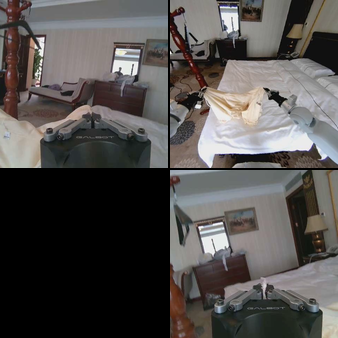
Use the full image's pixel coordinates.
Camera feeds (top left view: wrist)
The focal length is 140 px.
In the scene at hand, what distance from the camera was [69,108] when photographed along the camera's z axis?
12.328ft

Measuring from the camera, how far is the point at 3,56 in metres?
4.403

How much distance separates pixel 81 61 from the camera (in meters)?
4.081

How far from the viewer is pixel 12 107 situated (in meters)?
0.874

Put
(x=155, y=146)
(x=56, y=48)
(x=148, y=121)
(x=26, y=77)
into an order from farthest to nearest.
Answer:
(x=26, y=77), (x=56, y=48), (x=148, y=121), (x=155, y=146)

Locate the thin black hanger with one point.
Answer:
(18, 24)

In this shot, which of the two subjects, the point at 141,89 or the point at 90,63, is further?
the point at 90,63

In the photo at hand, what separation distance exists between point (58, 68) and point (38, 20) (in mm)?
1702

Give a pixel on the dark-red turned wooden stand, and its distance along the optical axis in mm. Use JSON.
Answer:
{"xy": [11, 73], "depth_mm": 847}

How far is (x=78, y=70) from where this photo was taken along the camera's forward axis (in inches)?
162.58

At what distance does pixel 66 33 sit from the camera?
4.286 meters

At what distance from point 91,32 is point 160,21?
5.699ft

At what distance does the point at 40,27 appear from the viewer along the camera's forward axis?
15.556 feet

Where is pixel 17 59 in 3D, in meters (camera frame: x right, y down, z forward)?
(-0.419, -0.154, 0.861)

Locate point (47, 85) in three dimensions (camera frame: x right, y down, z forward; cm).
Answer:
(-114.0, 6.0, 431.2)

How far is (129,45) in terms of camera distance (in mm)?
3409

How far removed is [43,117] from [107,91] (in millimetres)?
1544

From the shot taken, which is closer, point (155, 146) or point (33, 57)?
point (155, 146)

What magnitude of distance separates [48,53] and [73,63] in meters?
1.039
